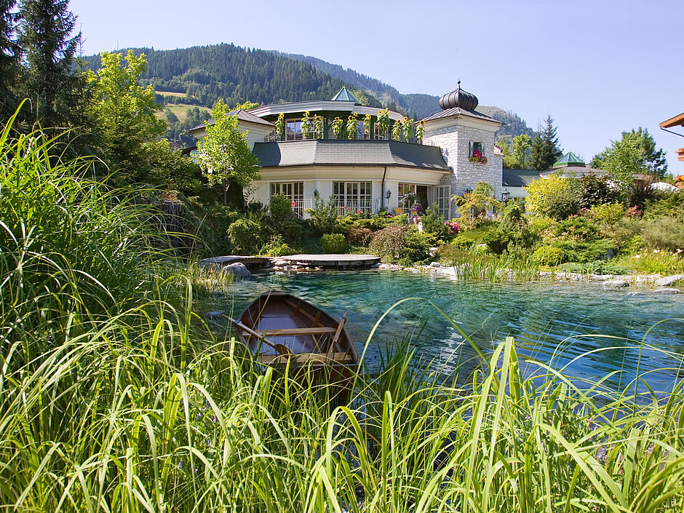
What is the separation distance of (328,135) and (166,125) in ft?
32.5

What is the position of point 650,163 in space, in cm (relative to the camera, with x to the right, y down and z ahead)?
(2884, -870, 4219)

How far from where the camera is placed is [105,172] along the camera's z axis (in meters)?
11.0

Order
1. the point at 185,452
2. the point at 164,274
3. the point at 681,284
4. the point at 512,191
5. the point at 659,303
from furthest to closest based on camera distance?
1. the point at 512,191
2. the point at 681,284
3. the point at 659,303
4. the point at 164,274
5. the point at 185,452

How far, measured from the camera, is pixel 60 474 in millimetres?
1758

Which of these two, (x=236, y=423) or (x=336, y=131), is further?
(x=336, y=131)

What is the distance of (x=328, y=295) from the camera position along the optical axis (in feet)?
36.7

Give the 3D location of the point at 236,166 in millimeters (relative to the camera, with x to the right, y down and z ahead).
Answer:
(-4734, -4035, 20203)

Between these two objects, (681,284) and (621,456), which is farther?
(681,284)

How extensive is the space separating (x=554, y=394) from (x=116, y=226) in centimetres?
246

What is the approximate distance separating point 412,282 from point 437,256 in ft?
16.0

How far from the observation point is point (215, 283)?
410 inches

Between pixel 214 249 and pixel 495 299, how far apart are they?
410 inches

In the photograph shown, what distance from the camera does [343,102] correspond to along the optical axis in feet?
88.1

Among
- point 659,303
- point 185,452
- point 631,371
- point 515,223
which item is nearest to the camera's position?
point 185,452

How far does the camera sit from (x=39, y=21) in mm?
11336

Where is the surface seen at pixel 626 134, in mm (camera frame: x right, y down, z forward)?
(19783, -8439, 31375)

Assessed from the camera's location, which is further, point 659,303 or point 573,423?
point 659,303

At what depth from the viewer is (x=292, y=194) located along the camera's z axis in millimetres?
24812

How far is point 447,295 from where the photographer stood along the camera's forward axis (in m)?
10.8

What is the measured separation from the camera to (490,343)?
6.62 m

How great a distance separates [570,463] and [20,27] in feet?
47.5

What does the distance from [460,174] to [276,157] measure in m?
10.4
